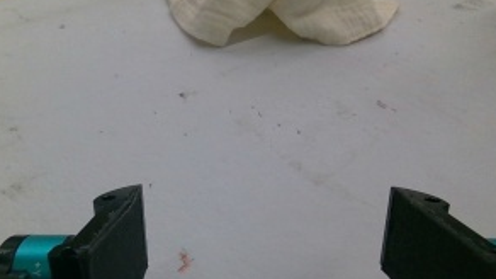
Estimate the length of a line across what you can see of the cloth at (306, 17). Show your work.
True size ≈ 22.1 cm
Opposite edges: (172, 17), (393, 17)
Apparent size = 393 − 172 = 221 px
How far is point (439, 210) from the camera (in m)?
0.088
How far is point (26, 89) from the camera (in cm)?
27.0
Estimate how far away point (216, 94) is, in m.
0.275
